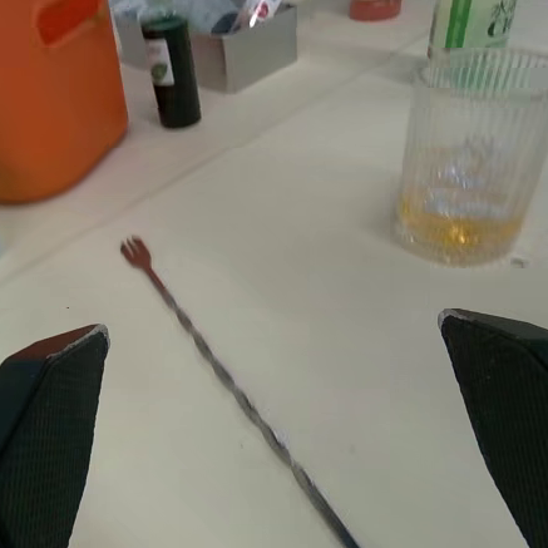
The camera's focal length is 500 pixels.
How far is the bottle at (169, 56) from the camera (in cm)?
40.5
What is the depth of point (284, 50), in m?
0.498
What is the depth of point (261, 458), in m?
0.202
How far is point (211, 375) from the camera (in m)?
0.237
